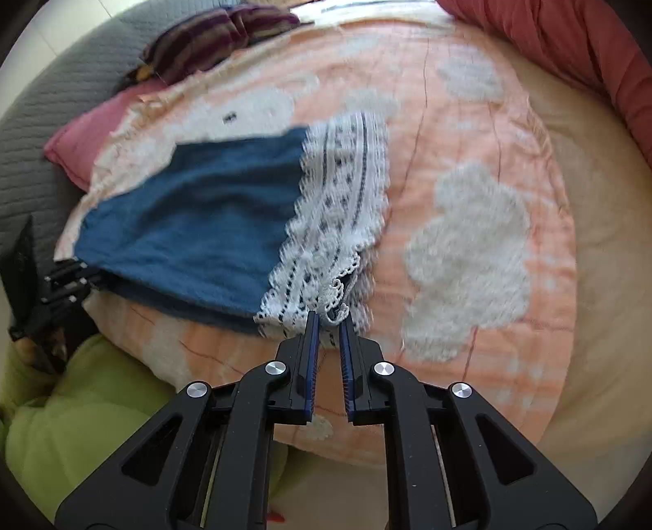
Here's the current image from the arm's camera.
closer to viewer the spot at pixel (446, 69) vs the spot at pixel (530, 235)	The spot at pixel (530, 235).
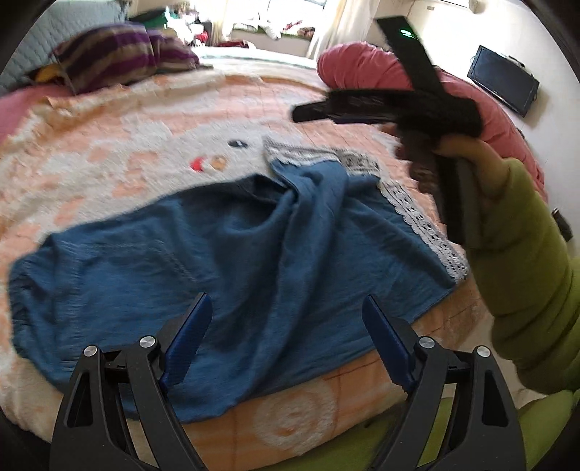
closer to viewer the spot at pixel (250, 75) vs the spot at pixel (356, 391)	The spot at pixel (356, 391).
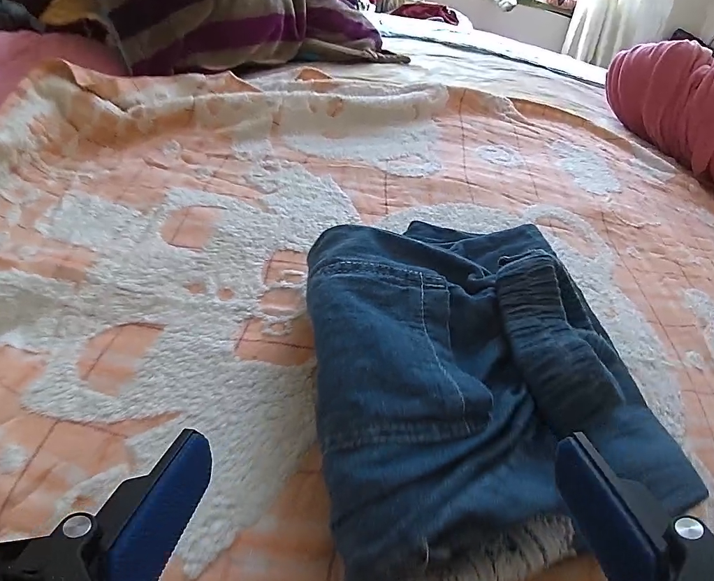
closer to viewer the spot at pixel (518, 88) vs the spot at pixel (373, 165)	The spot at pixel (373, 165).
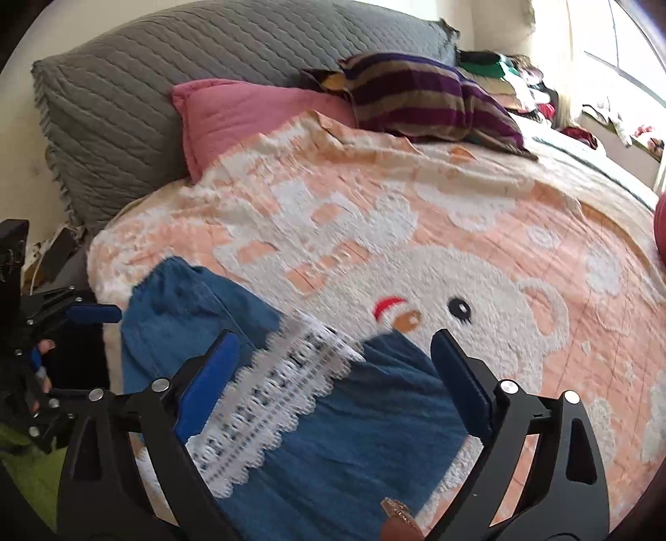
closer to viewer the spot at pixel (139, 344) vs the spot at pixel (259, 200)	The spot at pixel (139, 344).
